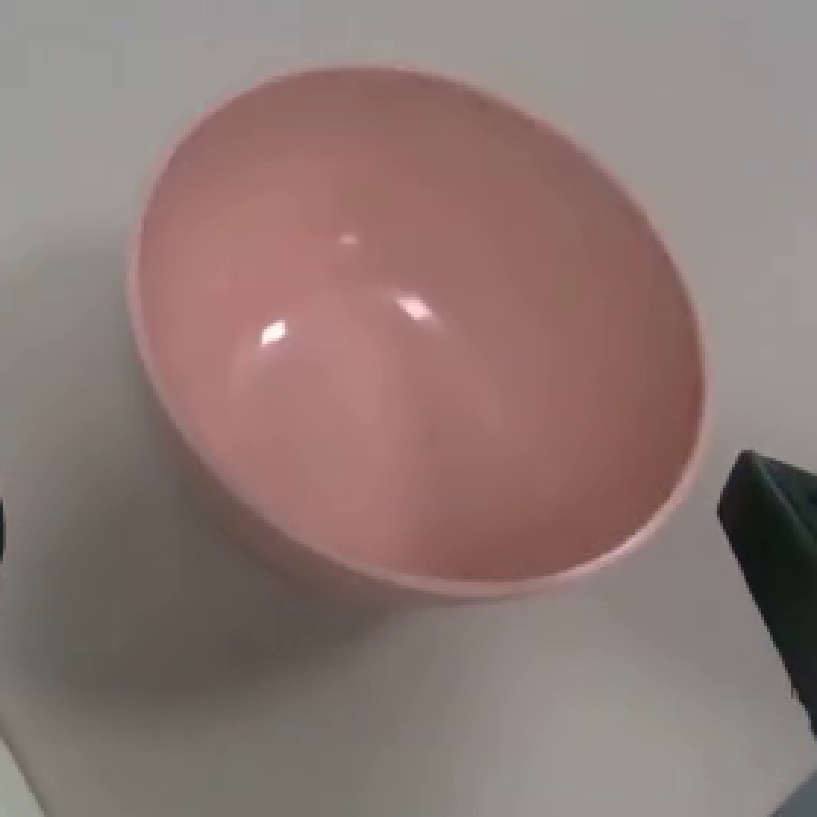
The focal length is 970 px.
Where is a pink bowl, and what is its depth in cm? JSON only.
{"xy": [412, 321], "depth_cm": 31.5}
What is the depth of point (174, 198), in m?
0.24
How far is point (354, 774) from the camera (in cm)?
26.7
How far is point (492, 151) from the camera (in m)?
0.28
